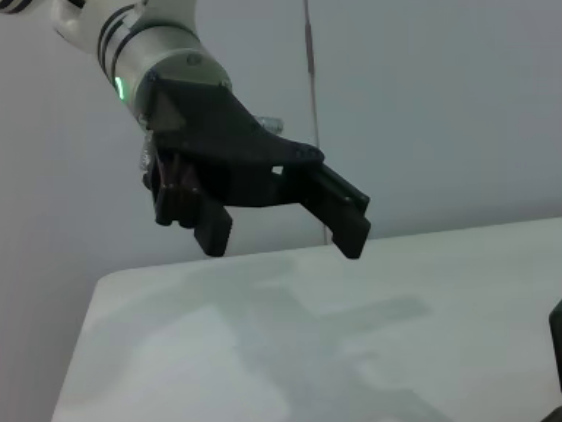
Determine the distance from the spot at [495, 380] to the spot at [101, 190]. [millimeters] Number only.
399
How far back from the lens is the spot at [130, 155] in millimeters? Number only.
780
Kindly provide the distance between the spot at [295, 235] and the spot at [24, 351]. [millimeters] Number only.
268
Between the spot at [295, 235] and the spot at [489, 321], what's closest to the camera?
spot at [489, 321]
how much further is the spot at [463, 228] than the spot at [495, 380] from the cam
[millimeters] Number only.
304
the depth at the spot at [101, 190] in millimeters? Number only.
787
